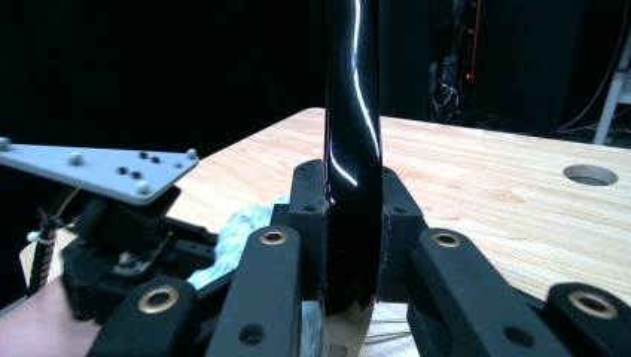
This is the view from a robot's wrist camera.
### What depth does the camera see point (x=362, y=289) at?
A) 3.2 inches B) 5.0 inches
A

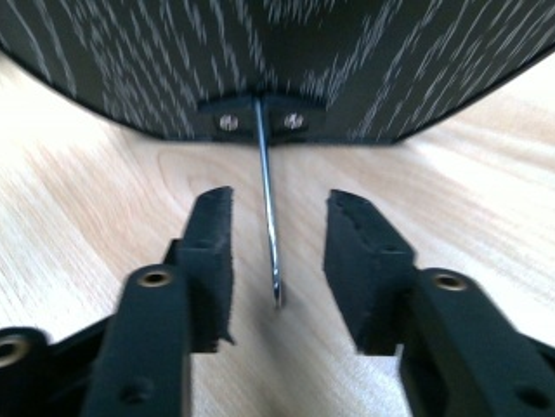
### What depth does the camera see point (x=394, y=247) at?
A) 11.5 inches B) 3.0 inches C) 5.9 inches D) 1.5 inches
B

